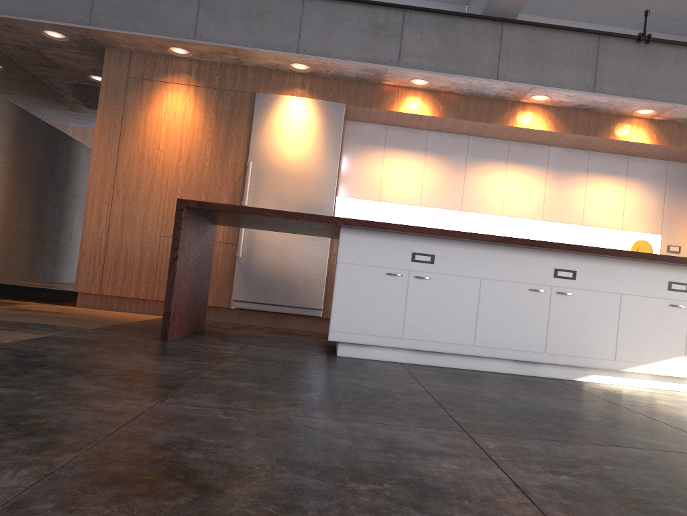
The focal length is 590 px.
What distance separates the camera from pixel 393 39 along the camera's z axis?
232 inches

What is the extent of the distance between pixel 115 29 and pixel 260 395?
4792 mm

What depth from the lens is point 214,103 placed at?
625 cm

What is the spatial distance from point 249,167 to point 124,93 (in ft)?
4.99

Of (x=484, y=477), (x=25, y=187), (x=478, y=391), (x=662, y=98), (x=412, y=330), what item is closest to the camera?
(x=484, y=477)

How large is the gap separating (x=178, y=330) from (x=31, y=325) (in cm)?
96

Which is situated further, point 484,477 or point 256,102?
point 256,102

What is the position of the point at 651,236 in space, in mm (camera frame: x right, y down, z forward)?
(3475, -428, 7314)

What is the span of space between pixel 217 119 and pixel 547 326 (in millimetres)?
4022

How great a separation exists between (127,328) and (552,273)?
3.19 m

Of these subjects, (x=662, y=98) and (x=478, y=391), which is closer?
(x=478, y=391)

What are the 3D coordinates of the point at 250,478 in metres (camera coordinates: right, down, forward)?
(-0.28, 0.49, 1.40)

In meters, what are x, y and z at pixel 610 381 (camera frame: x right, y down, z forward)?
(1.76, 0.81, 4.33)

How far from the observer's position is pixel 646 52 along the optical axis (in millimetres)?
6061

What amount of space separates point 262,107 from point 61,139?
10.8 feet

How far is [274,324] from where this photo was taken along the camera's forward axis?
6274 millimetres

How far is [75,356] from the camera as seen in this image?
2918 millimetres

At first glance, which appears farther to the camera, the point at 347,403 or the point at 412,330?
the point at 412,330

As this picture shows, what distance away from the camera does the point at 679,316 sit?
4316 mm

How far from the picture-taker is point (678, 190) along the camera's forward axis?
712 cm

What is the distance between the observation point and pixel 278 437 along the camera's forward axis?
179cm

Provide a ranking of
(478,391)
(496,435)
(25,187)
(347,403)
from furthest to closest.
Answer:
(25,187)
(478,391)
(347,403)
(496,435)

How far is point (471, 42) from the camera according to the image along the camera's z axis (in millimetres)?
5948
